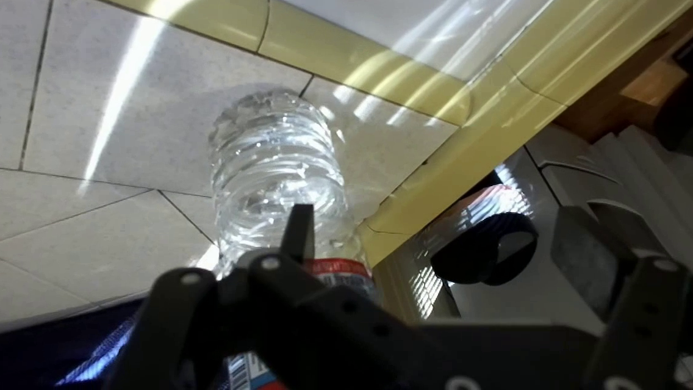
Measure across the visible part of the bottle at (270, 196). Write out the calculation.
Real span: about 5.9 cm
Edge pixels: (213, 199), (344, 193)
Apparent span = sqrt((344 - 213)^2 + (199 - 193)^2) = 131 px
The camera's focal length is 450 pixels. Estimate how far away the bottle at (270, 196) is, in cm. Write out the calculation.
Distance from the camera = focal length * real span / apparent span = 450 * 5.9 / 131 = 20.3 cm
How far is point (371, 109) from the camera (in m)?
0.249
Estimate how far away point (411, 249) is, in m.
1.654
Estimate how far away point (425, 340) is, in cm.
8.1
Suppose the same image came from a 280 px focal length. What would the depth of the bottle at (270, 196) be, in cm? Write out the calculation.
Distance from the camera = focal length * real span / apparent span = 280 * 5.9 / 131 = 12.6 cm
